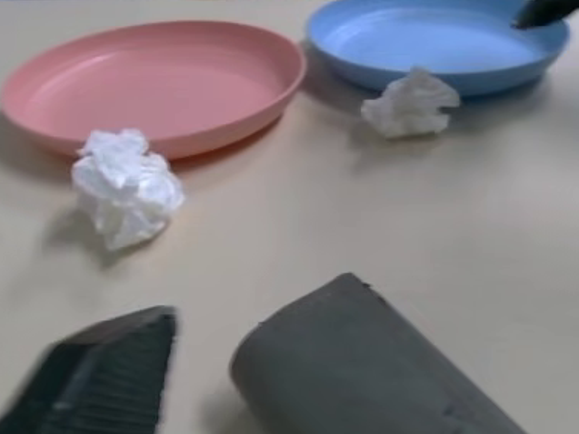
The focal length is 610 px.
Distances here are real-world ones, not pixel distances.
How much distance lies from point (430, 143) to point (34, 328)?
234mm

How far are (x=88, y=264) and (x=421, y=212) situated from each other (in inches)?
6.32

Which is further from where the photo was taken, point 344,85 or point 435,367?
point 344,85

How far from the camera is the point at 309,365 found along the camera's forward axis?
0.182 m

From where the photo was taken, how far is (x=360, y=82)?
0.417 meters

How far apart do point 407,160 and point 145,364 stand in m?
0.276

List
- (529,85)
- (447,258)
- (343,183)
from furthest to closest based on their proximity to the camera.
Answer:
(529,85) > (343,183) > (447,258)

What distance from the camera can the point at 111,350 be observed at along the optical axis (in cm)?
7.7

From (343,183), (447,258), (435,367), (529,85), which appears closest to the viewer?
(435,367)

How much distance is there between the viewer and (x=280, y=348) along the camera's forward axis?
0.623 ft

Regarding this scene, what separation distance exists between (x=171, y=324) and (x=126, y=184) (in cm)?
19.4

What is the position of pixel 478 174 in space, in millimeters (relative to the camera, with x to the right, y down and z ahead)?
(103, -23, 327)

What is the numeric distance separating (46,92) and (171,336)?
0.367 meters

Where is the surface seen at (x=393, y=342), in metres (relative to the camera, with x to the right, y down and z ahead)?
(0.032, 0.039, 0.184)

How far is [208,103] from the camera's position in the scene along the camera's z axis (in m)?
0.409

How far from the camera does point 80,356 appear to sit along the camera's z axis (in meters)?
0.074

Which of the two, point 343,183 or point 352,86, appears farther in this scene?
point 352,86

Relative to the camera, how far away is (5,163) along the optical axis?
36.9cm

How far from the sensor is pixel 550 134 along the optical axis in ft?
1.185

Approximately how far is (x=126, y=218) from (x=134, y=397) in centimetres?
20.4

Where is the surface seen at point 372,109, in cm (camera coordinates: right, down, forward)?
(5.0, -6.4, 36.7)

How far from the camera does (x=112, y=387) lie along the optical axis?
0.075 m

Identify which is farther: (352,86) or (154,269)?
(352,86)
